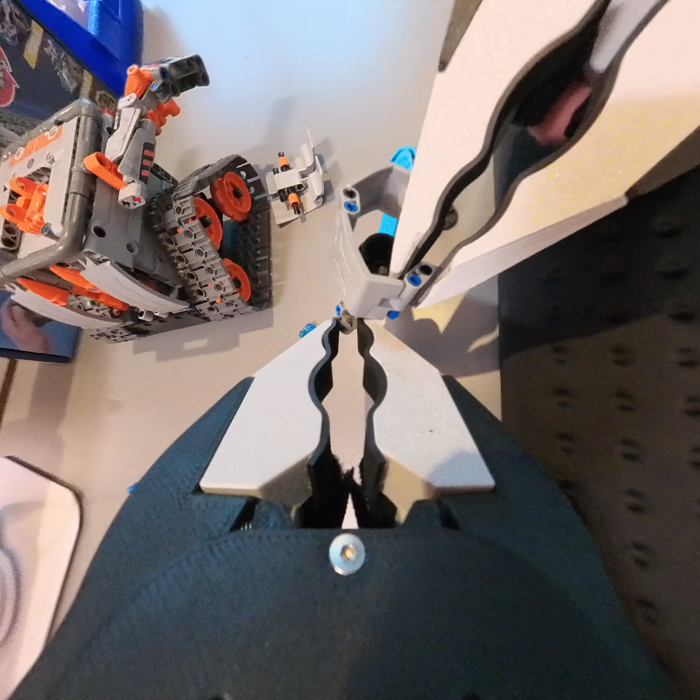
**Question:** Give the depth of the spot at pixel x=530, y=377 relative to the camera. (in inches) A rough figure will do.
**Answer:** About 6 in

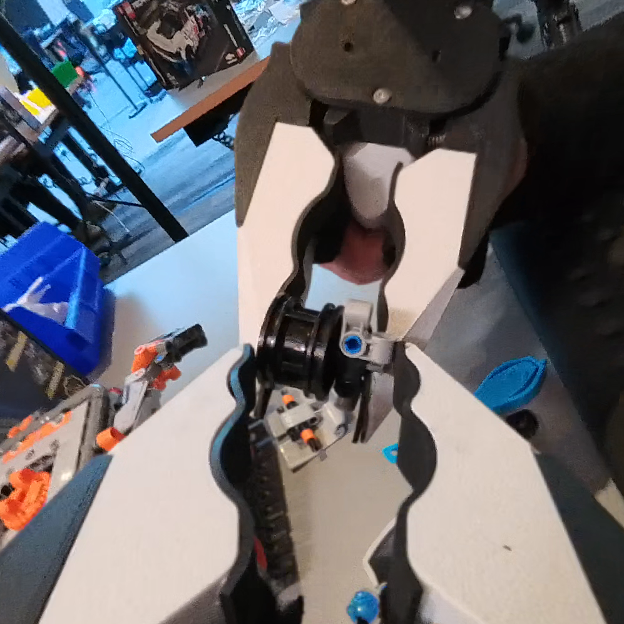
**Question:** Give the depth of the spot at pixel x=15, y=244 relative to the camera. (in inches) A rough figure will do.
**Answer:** About 26 in

